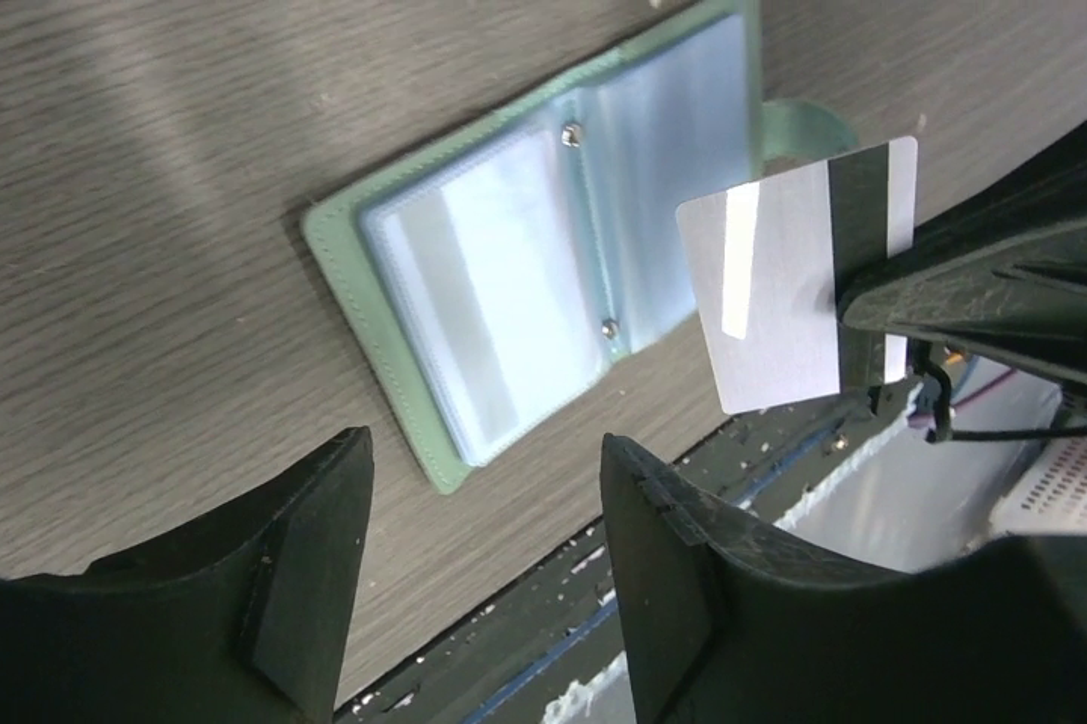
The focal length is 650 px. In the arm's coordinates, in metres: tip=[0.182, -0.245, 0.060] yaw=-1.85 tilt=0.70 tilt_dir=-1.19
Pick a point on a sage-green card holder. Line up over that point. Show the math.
Sage-green card holder: at (497, 249)
Where the gripper would land: (400, 375)
Error right in the picture ~ 0.031 m
Error up in the picture ~ 0.031 m
Picture right, in the arm's axes = (cos(yaw), sin(yaw)) = (cos(-1.85), sin(-1.85)) = (-0.276, -0.961)
Picture up, in the arm's axes = (-sin(yaw), cos(yaw)) = (0.961, -0.276)
Move = error right * picture right + error up * picture up = 0.031 * (-0.276, -0.961) + 0.031 * (0.961, -0.276) = (0.021, -0.038) m
Goal = tip + move = (0.182, -0.245) + (0.021, -0.038) = (0.203, -0.283) m
Distance to move = sqrt(0.021**2 + (-0.038)**2) = 0.043 m
Already lined up (within 0.02 m)? 0.043 >= 0.02, so no
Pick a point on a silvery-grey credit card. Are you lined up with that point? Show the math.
Silvery-grey credit card: at (794, 230)
Where the gripper would land: (400, 375)
Error right in the picture ~ 0.085 m
Error up in the picture ~ 0.041 m
Picture right, in the arm's axes = (cos(yaw), sin(yaw)) = (cos(-1.85), sin(-1.85)) = (-0.276, -0.961)
Picture up, in the arm's axes = (-sin(yaw), cos(yaw)) = (0.961, -0.276)
Move = error right * picture right + error up * picture up = 0.085 * (-0.276, -0.961) + 0.041 * (0.961, -0.276) = (0.016, -0.093) m
Goal = tip + move = (0.182, -0.245) + (0.016, -0.093) = (0.198, -0.338) m
Distance to move = sqrt(0.016**2 + (-0.093)**2) = 0.094 m
Lined up (within 0.02 m)? 0.094 >= 0.02, so no
